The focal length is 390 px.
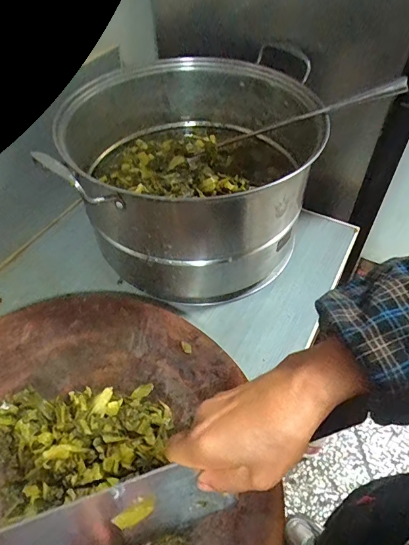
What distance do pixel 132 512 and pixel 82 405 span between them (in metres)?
0.125

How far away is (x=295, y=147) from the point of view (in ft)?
1.777

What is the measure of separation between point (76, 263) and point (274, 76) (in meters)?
0.379

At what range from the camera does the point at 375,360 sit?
0.242 metres

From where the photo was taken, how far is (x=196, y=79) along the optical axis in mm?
549

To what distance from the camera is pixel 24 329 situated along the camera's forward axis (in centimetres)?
47.5

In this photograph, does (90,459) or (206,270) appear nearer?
(90,459)

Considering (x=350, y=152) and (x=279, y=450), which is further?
(x=350, y=152)

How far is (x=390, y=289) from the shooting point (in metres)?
0.266

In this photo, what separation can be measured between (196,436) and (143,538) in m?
0.147

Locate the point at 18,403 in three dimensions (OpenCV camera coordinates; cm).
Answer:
(-20.1, 14.1, 41.9)

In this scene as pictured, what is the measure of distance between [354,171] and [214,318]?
1.112 ft

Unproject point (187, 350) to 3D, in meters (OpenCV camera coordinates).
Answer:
(-0.020, 0.094, 0.463)

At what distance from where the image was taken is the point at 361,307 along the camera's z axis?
10.63 inches

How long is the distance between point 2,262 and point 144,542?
430 millimetres

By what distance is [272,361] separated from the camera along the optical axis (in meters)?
0.502

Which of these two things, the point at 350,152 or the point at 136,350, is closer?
the point at 136,350

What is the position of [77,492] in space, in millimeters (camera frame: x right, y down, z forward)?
(-114, 197, 348)

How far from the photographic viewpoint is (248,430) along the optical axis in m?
0.256

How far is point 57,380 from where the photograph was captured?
44.3cm

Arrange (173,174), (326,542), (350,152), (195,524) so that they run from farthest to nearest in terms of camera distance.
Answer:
(350,152), (173,174), (326,542), (195,524)

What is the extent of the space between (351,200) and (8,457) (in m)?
0.626

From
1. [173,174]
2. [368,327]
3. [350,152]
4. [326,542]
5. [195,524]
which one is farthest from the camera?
[350,152]
